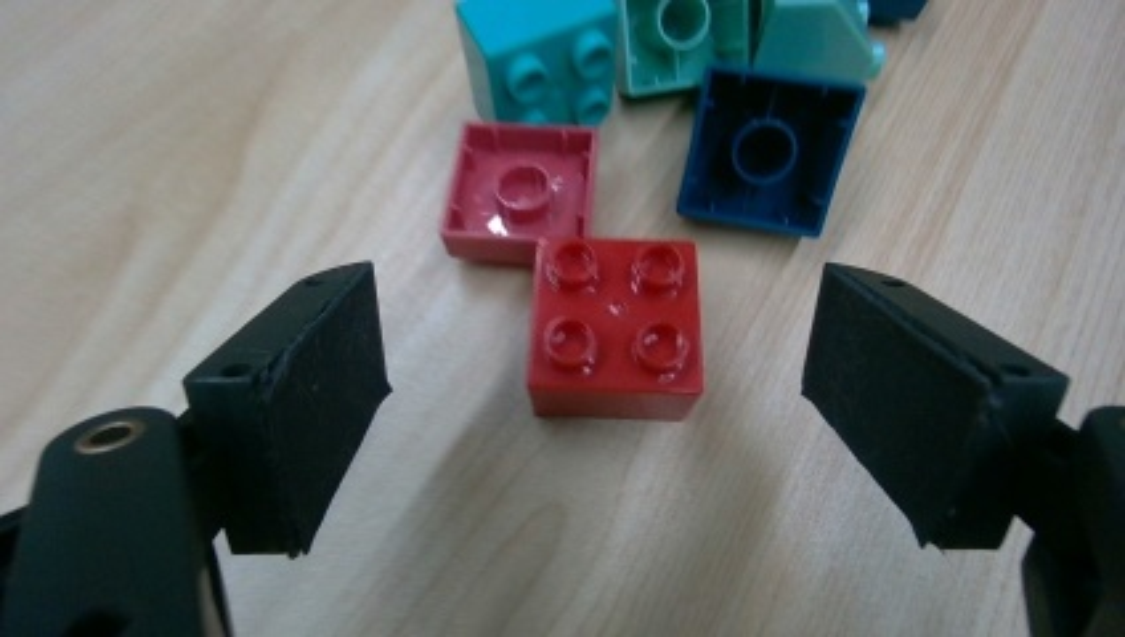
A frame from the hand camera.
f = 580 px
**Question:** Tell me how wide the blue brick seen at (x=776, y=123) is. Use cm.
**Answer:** 3.1 centimetres

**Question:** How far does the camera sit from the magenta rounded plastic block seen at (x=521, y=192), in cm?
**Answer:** 13.2 centimetres

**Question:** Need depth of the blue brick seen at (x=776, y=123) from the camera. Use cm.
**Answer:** 12.0 centimetres

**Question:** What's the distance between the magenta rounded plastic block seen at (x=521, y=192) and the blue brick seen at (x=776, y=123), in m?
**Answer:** 0.057 metres

